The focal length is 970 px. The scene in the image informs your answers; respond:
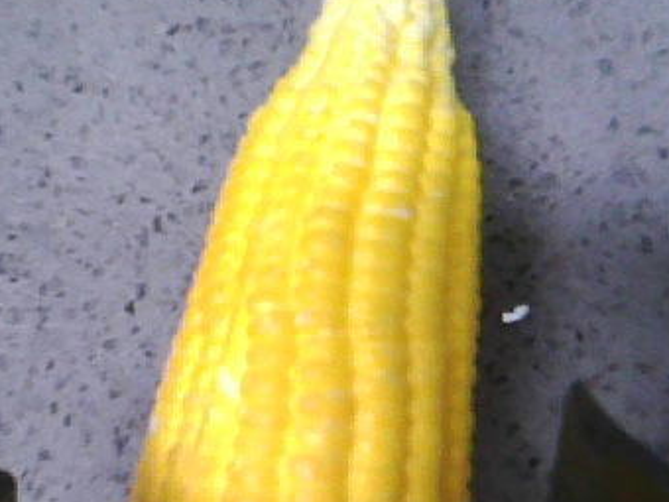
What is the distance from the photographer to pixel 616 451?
104 mm

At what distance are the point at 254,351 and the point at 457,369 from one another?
2.9cm

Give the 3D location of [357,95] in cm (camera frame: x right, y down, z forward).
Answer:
(0.3, -2.4, 15.0)

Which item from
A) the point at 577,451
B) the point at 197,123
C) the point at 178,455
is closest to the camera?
the point at 577,451

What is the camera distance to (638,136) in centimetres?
18.2

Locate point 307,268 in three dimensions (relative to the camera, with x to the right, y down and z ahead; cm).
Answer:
(-0.4, 0.3, 13.7)

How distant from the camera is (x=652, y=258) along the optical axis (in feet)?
0.577

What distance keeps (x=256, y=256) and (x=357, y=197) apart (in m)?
0.017

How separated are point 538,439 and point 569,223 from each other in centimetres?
3.9

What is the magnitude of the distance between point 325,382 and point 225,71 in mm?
85

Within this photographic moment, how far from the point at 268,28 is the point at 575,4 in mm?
60

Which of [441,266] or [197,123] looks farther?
[197,123]

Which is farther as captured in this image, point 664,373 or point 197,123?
point 197,123

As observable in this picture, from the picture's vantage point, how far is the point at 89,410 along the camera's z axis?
17.7cm

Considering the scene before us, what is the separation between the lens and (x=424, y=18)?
160mm

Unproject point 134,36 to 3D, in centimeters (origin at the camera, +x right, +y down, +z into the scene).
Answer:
(-4.1, -4.5, 19.8)

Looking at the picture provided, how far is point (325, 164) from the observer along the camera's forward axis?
0.144m

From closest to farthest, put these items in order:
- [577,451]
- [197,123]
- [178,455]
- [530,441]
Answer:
[577,451], [178,455], [530,441], [197,123]

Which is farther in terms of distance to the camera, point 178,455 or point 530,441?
point 530,441

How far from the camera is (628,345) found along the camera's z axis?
0.172 metres

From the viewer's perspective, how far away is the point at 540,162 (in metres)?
0.183

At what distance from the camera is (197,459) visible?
0.131 meters

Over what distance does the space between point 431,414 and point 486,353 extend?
0.136 feet
